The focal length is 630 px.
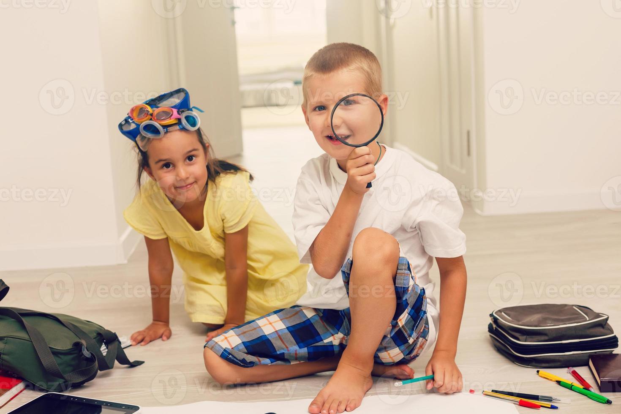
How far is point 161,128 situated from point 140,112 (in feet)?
0.25

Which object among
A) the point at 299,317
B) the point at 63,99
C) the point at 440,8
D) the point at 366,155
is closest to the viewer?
the point at 366,155

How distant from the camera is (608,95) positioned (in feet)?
9.57

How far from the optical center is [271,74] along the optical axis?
26.3 ft

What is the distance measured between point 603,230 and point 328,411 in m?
1.79

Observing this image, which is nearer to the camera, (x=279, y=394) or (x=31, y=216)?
(x=279, y=394)

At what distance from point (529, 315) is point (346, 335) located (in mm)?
442

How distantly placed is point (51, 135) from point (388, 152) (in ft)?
5.18

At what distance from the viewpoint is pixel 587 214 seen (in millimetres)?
2850

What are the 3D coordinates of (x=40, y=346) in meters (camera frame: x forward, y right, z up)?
(1.35, -0.58, -0.30)

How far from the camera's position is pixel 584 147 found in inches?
116

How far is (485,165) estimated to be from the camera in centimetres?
296

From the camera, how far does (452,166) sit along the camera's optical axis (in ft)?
11.7

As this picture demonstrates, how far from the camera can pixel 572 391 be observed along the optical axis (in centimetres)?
127

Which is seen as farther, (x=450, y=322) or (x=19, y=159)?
(x=19, y=159)

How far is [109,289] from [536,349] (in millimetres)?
1419

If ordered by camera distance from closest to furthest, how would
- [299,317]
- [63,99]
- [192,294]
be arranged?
[299,317] → [192,294] → [63,99]

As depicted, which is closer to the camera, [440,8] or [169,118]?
[169,118]

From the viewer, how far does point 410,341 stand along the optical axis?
129 centimetres

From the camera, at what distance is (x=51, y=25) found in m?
2.36

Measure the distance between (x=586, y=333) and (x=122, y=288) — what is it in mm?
1473

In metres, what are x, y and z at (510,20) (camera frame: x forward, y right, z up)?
(2.84, 0.90, 0.84)

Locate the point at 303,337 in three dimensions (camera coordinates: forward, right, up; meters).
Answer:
(1.40, -0.02, -0.29)
